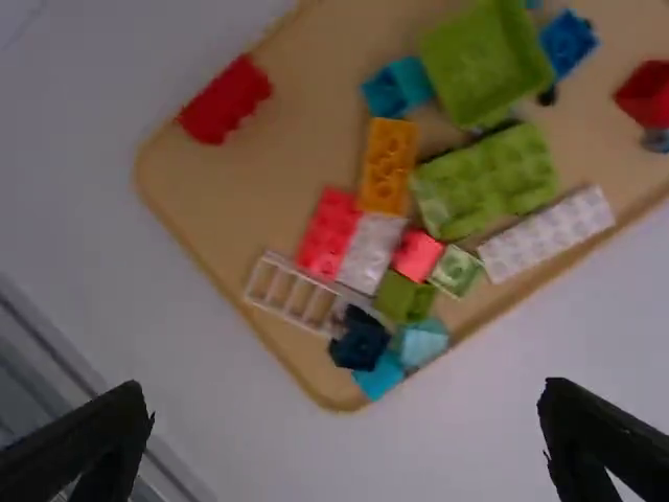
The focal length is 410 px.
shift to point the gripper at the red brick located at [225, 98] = left by 3.1 in, up by 1.8 in
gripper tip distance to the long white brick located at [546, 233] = 10.1 in
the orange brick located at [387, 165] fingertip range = 8.4 in
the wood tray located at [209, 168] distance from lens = 12.2 in
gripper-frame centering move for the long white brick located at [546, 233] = right by 5.8 in, down by 1.7 in
